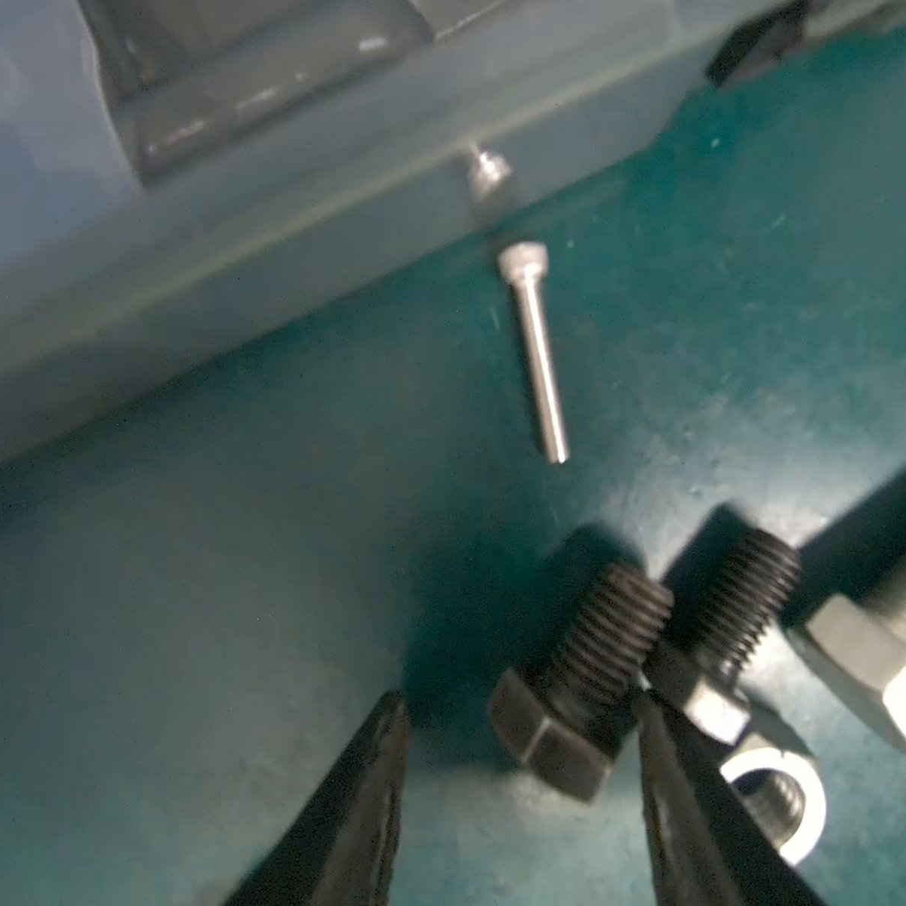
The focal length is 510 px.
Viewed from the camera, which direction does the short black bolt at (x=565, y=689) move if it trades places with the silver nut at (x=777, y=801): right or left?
Right.
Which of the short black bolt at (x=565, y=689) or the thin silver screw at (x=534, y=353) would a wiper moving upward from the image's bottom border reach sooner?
The short black bolt.
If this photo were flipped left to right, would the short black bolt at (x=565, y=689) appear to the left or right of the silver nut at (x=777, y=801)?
Right.
